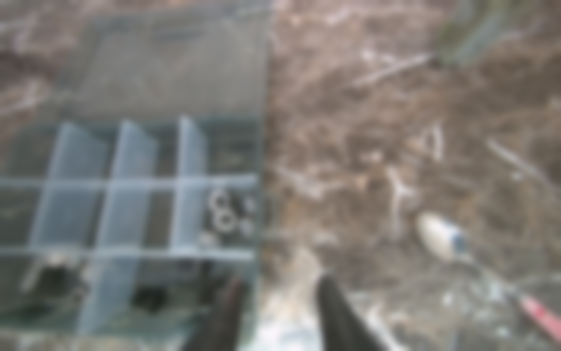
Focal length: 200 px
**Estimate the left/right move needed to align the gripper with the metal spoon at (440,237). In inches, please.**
Should be 6.2 inches right.

